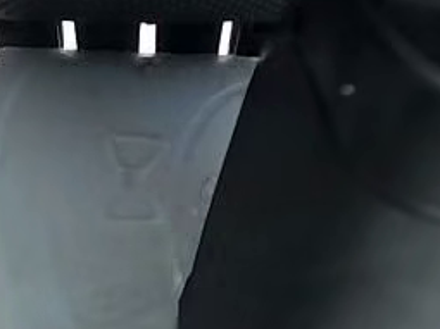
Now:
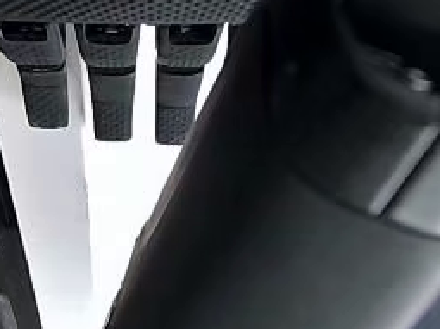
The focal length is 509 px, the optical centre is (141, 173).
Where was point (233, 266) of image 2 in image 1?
on the gripper
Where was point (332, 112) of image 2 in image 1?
on the gripper
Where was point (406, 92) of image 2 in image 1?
on the gripper
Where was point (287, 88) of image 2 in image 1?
on the gripper
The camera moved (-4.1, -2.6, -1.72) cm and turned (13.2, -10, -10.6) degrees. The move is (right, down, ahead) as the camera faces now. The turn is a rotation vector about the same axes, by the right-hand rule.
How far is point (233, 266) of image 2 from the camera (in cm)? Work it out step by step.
Match in image 1: it moves with the camera, so can't triangulate
Estimated depth ≈ 5.8 cm
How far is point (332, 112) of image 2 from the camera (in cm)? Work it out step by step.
Match in image 1: it moves with the camera, so can't triangulate
Estimated depth ≈ 4.8 cm
